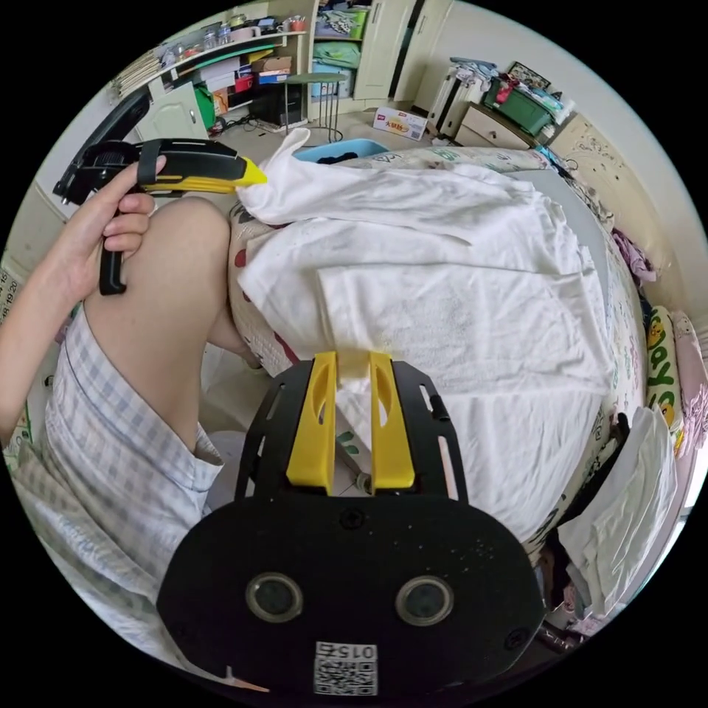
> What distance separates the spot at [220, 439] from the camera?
0.605 meters
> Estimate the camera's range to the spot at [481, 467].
0.212 meters
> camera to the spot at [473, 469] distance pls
0.214 meters
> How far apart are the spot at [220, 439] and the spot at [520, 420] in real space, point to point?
0.816 meters
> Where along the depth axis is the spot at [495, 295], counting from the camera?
0.221 meters
